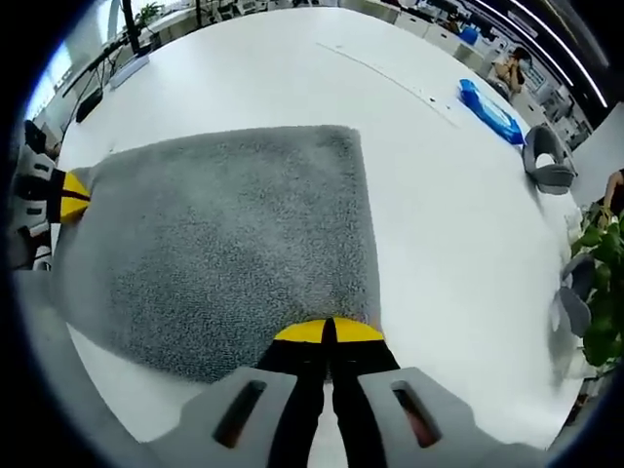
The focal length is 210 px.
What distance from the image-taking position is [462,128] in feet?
0.769

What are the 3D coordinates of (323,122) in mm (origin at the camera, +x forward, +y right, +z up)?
(184, 0, 103)

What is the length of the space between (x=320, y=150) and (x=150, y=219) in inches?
5.65

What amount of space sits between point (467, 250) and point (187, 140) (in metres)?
0.273

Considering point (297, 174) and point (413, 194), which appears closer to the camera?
point (297, 174)

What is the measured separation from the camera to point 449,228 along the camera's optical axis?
0.162 m

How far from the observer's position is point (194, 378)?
88 millimetres

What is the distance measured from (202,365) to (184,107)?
259mm

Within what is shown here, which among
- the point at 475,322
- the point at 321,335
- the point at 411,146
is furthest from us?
the point at 411,146

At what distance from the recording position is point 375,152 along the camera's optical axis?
0.587 ft

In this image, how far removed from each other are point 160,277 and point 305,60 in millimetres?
324

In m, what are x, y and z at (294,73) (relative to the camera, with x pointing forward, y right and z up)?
(0.216, -0.037, 0.204)

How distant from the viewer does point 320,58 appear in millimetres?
245

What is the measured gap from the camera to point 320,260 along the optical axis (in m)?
0.125

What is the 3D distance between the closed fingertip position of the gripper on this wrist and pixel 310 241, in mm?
51

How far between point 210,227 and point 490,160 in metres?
0.356

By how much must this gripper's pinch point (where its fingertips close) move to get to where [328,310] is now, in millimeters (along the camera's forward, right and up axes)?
(-13, -8, 6)

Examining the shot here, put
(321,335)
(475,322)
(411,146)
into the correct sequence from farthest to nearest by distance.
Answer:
(411,146)
(475,322)
(321,335)

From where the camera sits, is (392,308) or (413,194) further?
(413,194)

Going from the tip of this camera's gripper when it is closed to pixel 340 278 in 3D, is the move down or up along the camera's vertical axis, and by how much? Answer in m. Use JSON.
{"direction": "up", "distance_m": 0.024}

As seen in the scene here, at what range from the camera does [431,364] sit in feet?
0.387

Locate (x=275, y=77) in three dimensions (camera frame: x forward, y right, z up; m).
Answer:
(0.208, -0.061, 0.192)

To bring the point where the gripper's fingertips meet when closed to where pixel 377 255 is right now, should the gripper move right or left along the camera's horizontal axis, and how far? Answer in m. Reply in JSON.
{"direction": "right", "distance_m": 0.028}

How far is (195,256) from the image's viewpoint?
11.3 cm

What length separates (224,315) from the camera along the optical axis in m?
0.105

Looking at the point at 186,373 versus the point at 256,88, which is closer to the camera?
the point at 186,373

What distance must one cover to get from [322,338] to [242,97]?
24.1 centimetres
